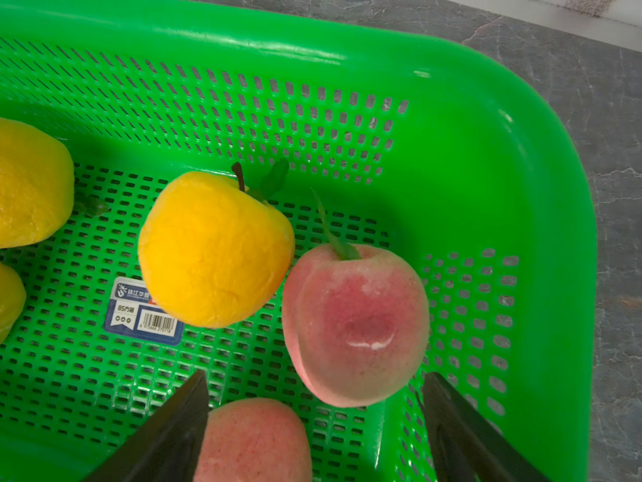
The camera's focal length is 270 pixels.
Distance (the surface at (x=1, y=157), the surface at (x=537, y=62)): 13.9 inches
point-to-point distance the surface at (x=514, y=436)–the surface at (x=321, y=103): 5.5 inches
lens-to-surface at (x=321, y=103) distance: 4.7 inches
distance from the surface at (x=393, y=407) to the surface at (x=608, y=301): 6.2 inches
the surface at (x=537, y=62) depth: 8.3 inches
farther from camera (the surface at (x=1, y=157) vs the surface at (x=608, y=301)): The surface at (x=608, y=301)
